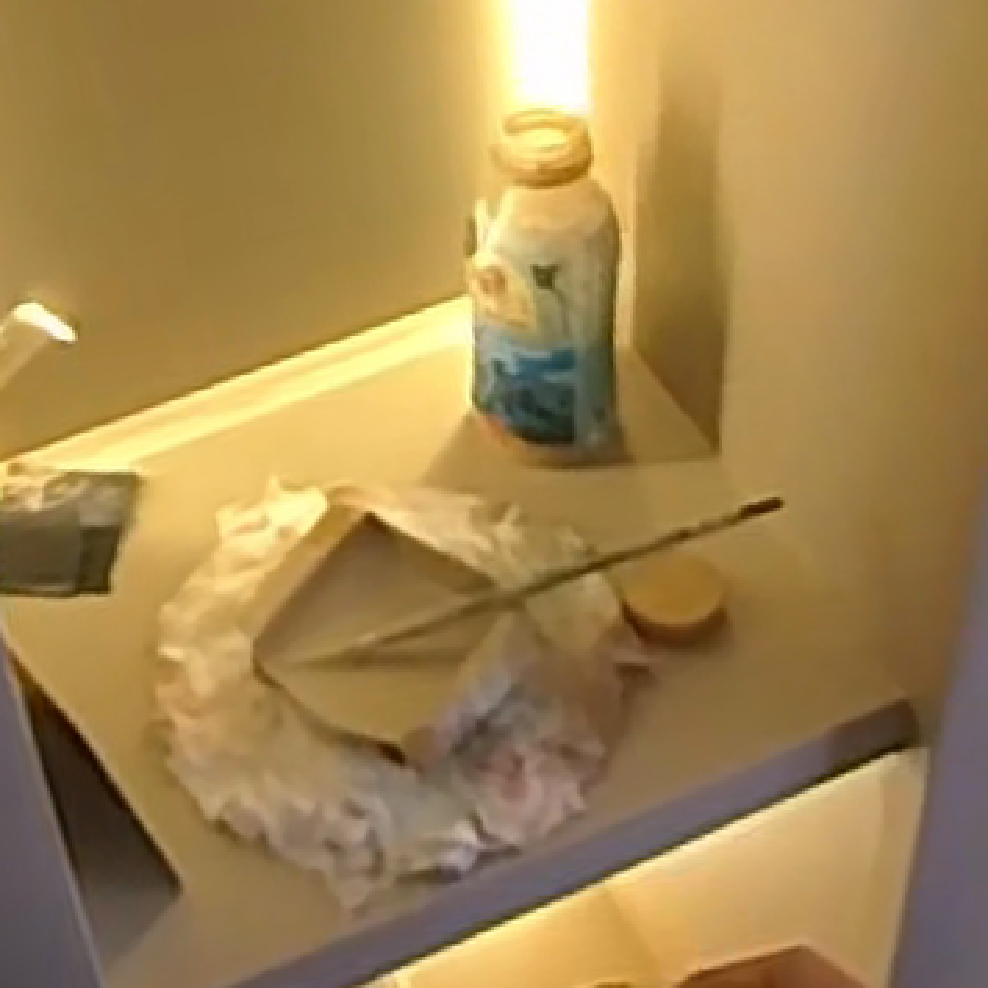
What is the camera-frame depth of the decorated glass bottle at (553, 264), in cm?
84.5
